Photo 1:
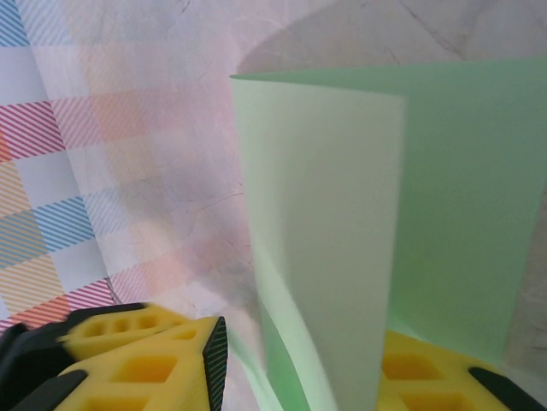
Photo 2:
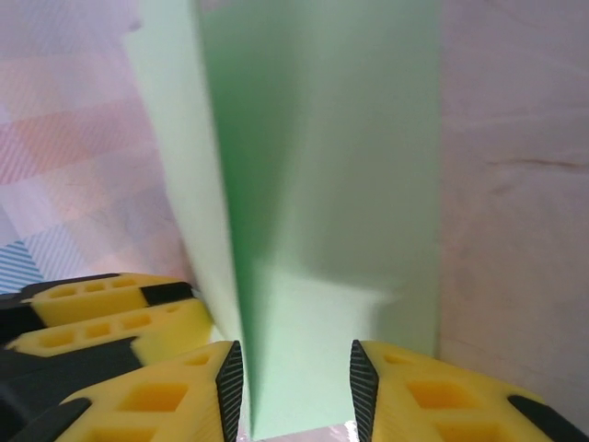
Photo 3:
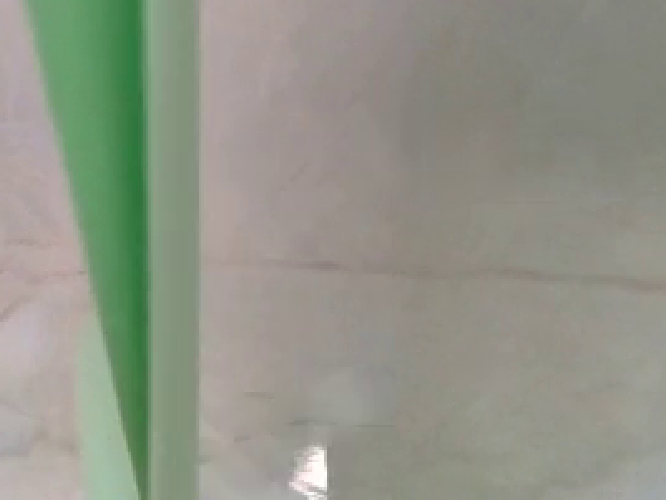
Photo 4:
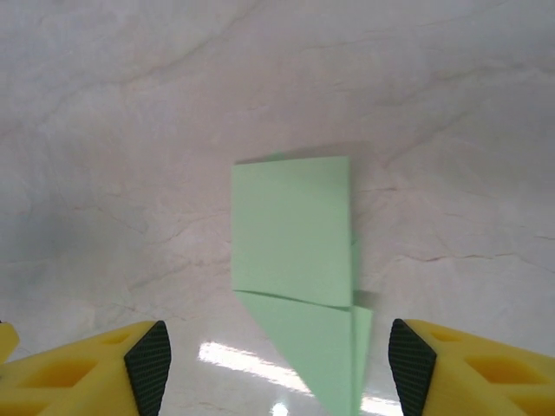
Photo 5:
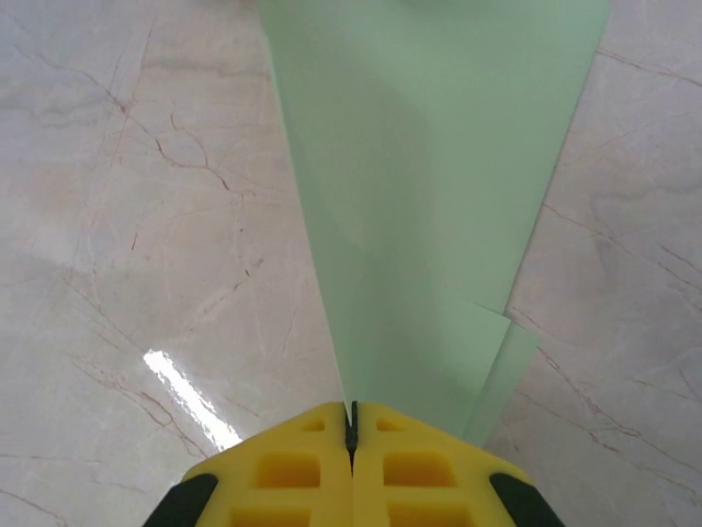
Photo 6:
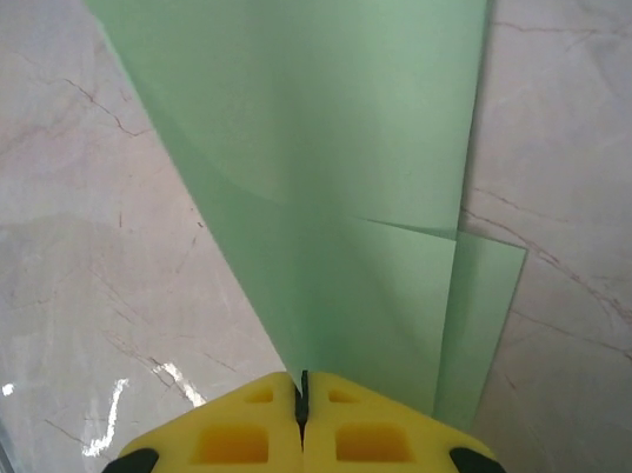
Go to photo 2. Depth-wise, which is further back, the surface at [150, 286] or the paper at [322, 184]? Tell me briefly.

That's the surface at [150, 286].

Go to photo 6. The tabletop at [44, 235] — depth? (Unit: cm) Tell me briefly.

18.3 cm.

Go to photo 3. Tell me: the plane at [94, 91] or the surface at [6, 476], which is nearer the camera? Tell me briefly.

Closer: the plane at [94, 91]

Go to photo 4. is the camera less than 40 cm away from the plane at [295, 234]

yes

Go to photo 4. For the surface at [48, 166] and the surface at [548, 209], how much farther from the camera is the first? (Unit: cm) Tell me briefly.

12.9 cm, approximately.

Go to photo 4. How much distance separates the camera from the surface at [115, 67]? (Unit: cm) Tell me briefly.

The surface at [115, 67] sits about 31.9 cm away.

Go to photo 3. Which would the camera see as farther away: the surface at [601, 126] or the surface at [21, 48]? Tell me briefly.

the surface at [21, 48]

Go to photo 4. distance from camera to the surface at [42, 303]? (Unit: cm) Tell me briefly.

Roughly 32.7 cm.

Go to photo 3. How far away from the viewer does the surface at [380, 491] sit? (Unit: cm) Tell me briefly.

It's 17.6 cm away.

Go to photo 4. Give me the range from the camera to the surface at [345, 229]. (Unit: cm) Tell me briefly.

It's roughly 24.4 cm from the lens.

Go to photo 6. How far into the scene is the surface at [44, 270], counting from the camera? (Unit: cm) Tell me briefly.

Depth: 18.2 cm.

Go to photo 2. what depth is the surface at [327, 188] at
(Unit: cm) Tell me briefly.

I'd say 8.6 cm.

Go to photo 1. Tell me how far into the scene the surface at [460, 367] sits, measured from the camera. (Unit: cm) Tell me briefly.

That's 6.2 cm.

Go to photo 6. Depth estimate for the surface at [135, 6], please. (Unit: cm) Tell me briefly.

The surface at [135, 6] sits about 14.8 cm away.

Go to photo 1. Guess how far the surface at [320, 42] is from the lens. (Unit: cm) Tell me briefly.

Close to 9.0 cm.

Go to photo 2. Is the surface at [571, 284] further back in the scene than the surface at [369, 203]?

no

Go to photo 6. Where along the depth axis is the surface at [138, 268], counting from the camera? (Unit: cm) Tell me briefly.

It's roughly 14.5 cm from the lens.

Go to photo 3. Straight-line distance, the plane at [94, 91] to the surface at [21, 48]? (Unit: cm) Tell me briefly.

Estimated: 1.9 cm.

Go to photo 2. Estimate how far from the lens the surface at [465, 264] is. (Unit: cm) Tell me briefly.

I'd say 7.0 cm.

